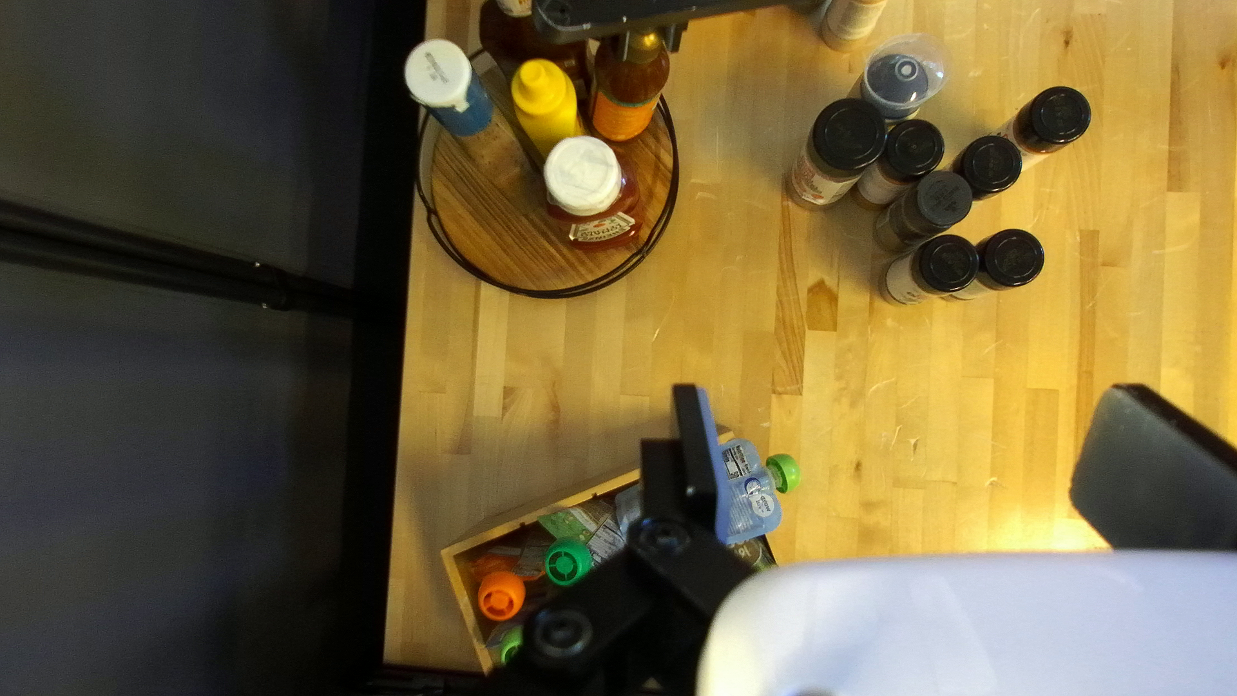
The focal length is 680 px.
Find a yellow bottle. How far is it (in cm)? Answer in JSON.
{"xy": [543, 90], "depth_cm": 48.1}
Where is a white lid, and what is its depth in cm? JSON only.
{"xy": [582, 163], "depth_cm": 47.4}
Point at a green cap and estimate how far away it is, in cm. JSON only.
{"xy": [569, 559], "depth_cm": 48.0}
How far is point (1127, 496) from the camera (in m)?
0.14
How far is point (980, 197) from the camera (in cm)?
52.7
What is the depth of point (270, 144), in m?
0.71
